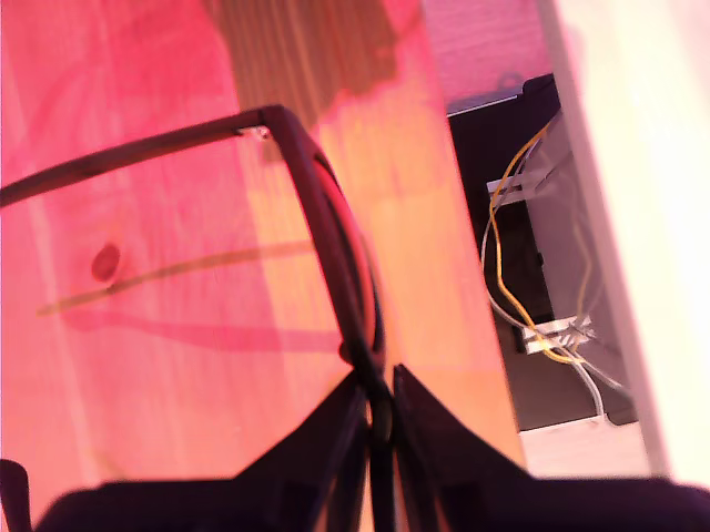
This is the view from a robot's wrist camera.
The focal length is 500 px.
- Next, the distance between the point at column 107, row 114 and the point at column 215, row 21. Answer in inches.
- As the crow flies, the point at column 107, row 114 to the point at column 215, row 21 is 2.3 in.
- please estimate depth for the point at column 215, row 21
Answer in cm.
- The point at column 215, row 21 is at a depth of 20.5 cm.
